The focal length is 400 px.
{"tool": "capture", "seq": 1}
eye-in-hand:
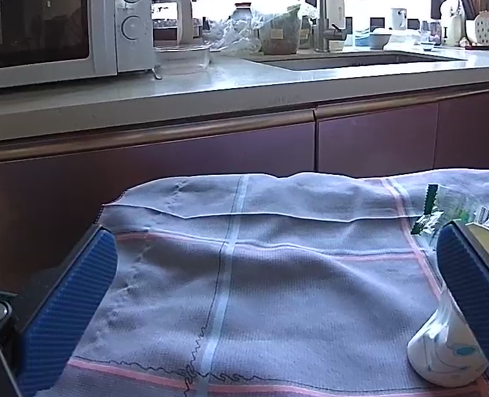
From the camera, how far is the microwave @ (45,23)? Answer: 65.7 centimetres
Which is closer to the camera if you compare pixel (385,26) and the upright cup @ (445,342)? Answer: the upright cup @ (445,342)
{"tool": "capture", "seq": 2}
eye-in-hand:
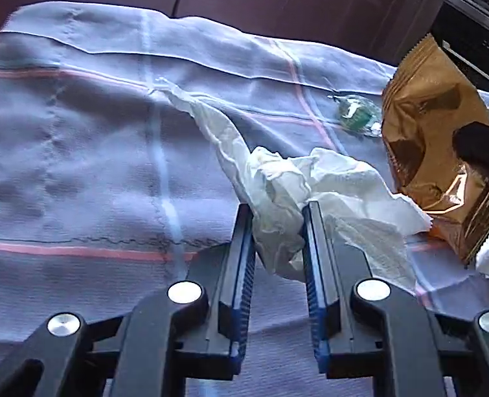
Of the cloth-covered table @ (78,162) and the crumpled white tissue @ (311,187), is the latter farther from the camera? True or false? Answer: false
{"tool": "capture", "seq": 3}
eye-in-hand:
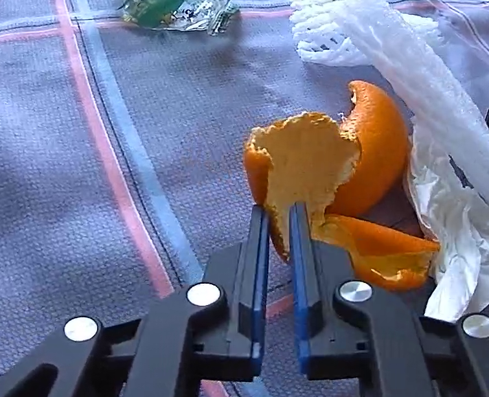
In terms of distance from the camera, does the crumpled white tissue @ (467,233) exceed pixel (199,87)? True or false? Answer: false
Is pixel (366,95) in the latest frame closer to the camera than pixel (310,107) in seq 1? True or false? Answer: true
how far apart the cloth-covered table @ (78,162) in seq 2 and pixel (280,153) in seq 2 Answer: 15.6 centimetres
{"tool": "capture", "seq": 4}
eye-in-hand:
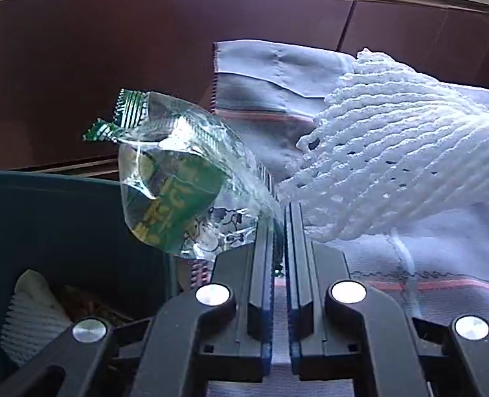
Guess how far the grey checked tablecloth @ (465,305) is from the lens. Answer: 23.9 centimetres
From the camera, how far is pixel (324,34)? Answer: 67.3 centimetres
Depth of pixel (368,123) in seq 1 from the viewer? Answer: 76.9 centimetres
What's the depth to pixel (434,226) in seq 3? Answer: 15.3 centimetres
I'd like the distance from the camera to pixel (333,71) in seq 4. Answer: 39.4 centimetres
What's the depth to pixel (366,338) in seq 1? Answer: 24.8 centimetres
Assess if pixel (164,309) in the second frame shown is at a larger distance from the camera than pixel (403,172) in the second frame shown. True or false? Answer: false
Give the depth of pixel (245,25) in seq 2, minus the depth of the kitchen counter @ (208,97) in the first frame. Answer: 20.9 centimetres
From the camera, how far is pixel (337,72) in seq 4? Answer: 39.5 centimetres
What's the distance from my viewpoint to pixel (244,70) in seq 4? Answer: 37.3 centimetres
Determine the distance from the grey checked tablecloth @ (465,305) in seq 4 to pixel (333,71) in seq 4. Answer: 26.9 centimetres
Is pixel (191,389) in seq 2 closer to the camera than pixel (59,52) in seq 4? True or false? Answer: true
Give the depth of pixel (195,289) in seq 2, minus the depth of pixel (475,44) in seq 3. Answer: -20.9 centimetres
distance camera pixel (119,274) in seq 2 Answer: 19.8 centimetres
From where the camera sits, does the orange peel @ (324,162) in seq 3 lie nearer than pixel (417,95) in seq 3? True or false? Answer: true
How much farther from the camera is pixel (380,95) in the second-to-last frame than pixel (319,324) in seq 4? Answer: 9.2 centimetres
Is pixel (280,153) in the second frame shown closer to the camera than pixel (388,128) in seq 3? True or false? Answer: false
